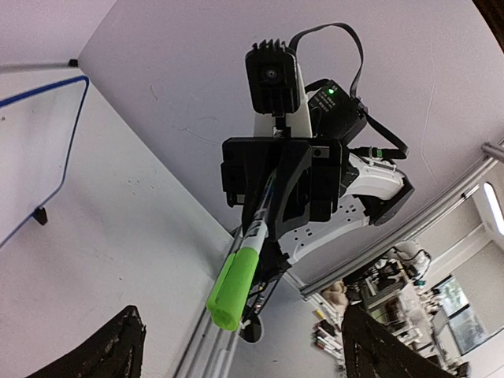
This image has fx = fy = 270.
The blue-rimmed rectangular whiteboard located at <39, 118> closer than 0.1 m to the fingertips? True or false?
False.
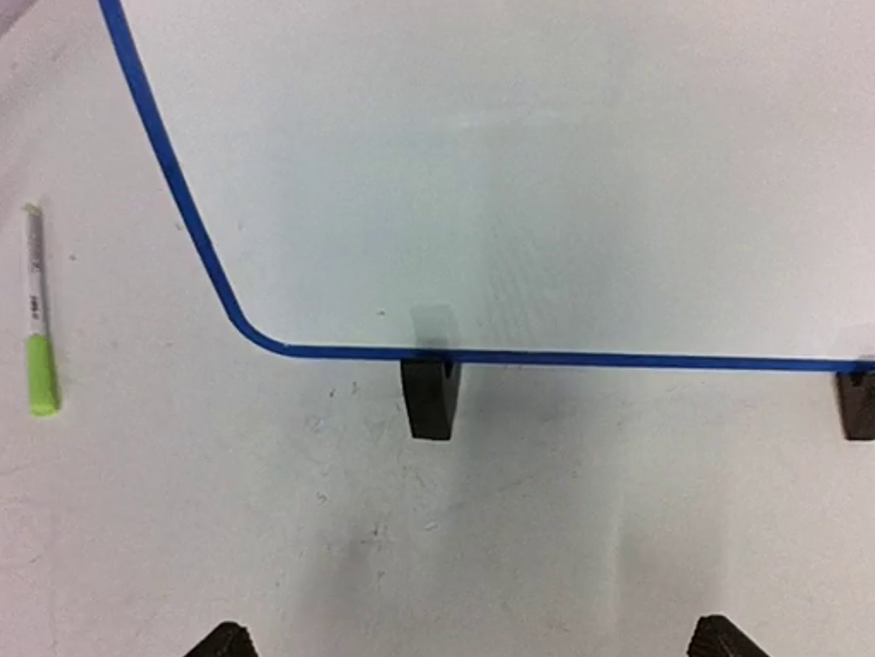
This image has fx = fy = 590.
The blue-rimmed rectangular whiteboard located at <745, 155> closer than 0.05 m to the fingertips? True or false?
False.
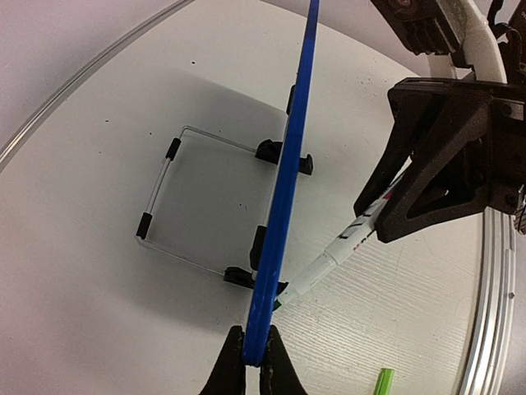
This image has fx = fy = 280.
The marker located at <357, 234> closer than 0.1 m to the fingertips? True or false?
True.
